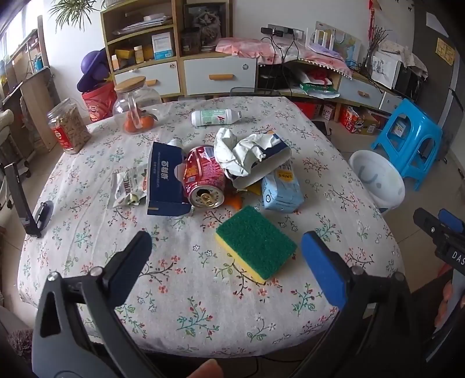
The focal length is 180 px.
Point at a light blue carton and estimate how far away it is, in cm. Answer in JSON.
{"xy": [281, 193], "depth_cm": 22.9}
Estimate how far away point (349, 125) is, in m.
1.005
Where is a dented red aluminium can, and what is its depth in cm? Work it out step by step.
Position in the image: (204, 176)
Endpoints: (203, 207), (206, 144)
Size in the image = √((206 - 203)² + (207 - 144)²) = 63 px
Real size ≈ 9.2 cm
Depth = focal length · real size / size in the image = 180 · 9.2 / 63 = 26.3 cm
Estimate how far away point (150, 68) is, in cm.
71.8
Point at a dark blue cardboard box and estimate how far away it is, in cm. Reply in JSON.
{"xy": [167, 200], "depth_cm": 22.3}
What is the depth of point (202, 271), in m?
0.201
